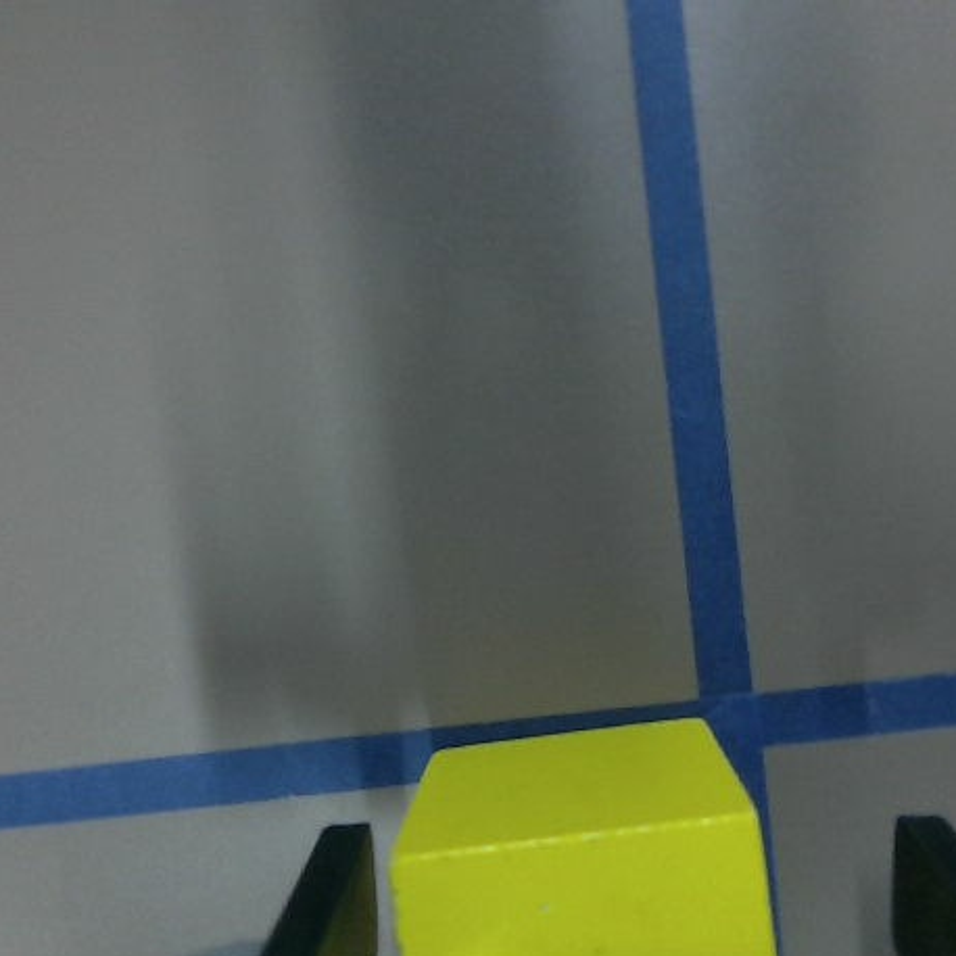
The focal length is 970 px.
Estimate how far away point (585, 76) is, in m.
0.171
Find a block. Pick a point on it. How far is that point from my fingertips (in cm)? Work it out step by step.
Where the fingertips would meet: pixel (629, 851), depth: about 16.0 cm
Block: pixel (579, 865), depth: about 12.7 cm
Forward = object depth - fingertip depth = 12.7 - 16.0 = -3.3 cm
Right of the fingertips: about -0.9 cm
Down from the fingertips: about -1.0 cm
Distance = sqrt(forward^2 + right^2 + down^2) = sqrt((-3.3)^2 + (-0.9)^2 + (-1.0)^2) = 3.6 cm
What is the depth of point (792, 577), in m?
0.175
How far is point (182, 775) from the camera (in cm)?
17.7
